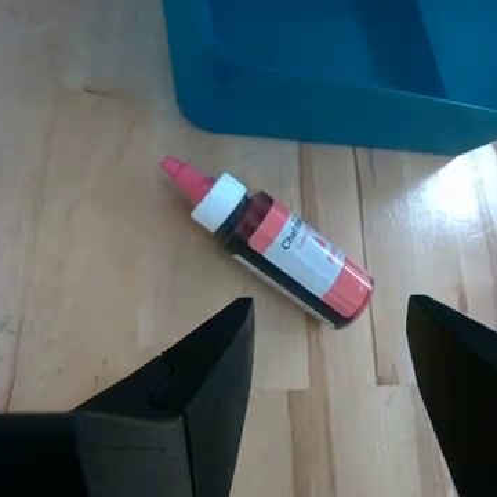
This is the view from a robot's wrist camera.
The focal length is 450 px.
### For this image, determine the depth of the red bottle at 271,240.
approximately 207 mm

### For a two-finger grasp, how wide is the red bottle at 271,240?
approximately 33 mm

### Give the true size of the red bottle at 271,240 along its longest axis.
approximately 118 mm

